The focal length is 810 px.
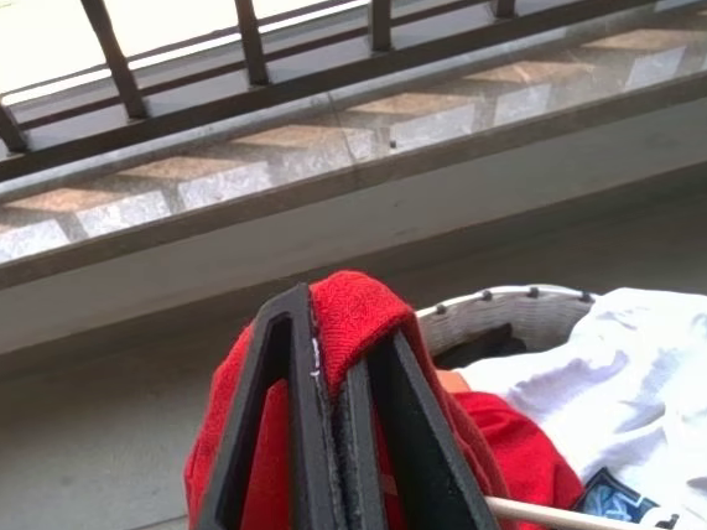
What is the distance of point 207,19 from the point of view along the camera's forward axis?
2.652ft

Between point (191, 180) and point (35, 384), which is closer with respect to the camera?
point (191, 180)

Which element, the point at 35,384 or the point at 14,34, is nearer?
the point at 14,34

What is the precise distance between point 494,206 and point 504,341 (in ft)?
1.011

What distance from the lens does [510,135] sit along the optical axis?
88.4 cm

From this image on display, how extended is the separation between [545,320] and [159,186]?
1.364 ft

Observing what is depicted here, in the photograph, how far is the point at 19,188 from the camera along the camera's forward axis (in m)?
0.843

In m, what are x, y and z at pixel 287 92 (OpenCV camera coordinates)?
(-0.072, -0.177, 0.849)

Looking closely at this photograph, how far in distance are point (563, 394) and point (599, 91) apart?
1.228 feet

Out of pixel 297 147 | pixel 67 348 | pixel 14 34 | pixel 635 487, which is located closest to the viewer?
pixel 635 487

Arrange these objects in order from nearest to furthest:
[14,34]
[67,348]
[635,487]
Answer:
[635,487] < [14,34] < [67,348]

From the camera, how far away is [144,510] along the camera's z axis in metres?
0.959

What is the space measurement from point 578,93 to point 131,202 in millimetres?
480

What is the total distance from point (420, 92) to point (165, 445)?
1.728 feet

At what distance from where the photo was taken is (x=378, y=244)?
3.363 ft

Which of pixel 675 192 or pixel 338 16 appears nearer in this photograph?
pixel 338 16

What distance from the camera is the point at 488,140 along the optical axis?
2.889 ft

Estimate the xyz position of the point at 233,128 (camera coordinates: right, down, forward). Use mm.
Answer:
(-133, -147, 874)

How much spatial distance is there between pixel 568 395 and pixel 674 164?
0.513 meters

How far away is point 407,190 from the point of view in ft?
3.035

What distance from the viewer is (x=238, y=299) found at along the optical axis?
1.048 meters

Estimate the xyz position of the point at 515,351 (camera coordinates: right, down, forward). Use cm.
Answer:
(14.2, 7.8, 74.5)

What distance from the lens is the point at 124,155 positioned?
0.859 meters
